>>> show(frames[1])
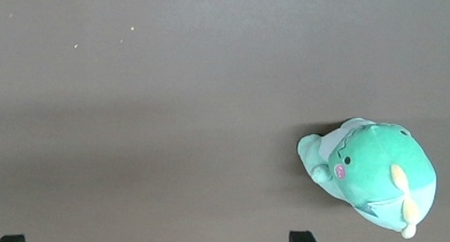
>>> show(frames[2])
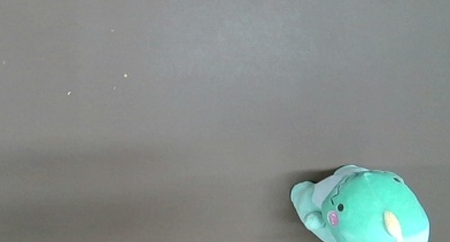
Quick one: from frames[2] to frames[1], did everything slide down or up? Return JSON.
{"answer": "up"}
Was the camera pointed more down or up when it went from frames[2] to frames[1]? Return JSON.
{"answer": "down"}
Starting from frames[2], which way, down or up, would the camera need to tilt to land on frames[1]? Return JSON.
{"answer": "down"}
